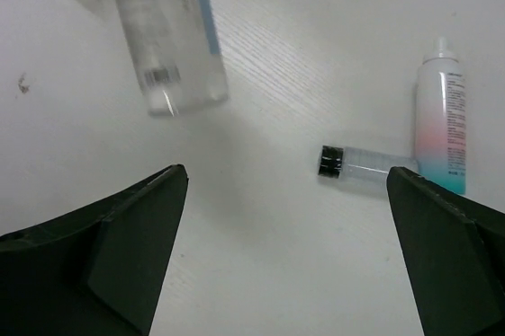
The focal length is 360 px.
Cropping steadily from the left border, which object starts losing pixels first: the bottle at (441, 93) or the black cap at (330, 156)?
the black cap
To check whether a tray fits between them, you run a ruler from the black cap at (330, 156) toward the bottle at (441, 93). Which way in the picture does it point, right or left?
right
